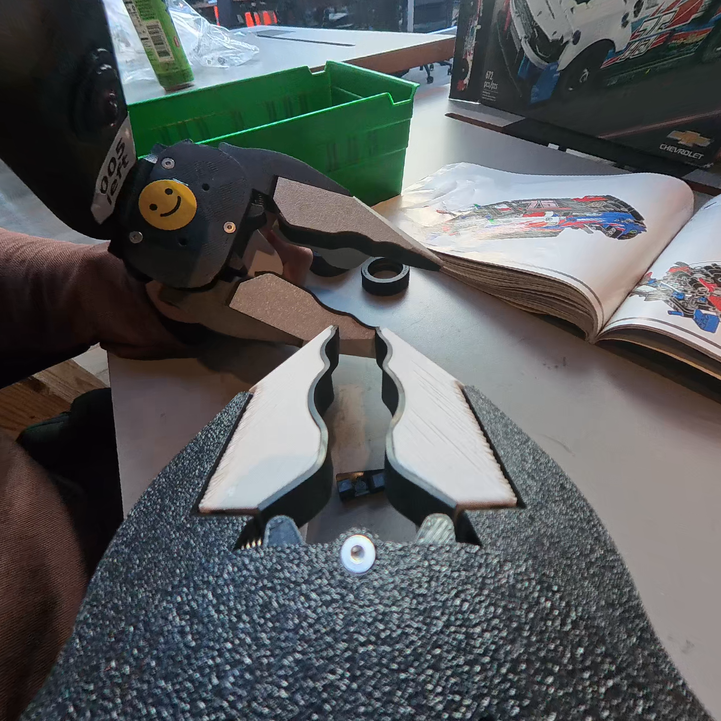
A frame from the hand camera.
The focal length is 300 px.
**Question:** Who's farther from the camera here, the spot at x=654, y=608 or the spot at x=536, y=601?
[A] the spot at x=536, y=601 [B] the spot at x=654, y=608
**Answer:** B

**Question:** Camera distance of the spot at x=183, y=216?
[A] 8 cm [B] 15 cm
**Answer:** B

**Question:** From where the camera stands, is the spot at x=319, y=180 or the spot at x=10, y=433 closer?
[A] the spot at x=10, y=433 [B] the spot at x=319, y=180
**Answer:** B

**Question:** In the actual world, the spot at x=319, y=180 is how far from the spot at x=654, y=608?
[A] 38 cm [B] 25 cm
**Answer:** B

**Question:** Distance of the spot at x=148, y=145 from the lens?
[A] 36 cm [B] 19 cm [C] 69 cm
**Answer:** A

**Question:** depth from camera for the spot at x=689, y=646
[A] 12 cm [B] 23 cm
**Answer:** A

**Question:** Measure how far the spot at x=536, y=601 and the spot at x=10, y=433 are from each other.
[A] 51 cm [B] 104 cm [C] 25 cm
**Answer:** B

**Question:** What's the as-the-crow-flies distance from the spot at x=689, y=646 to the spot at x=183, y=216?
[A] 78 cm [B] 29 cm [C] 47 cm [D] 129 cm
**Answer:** B

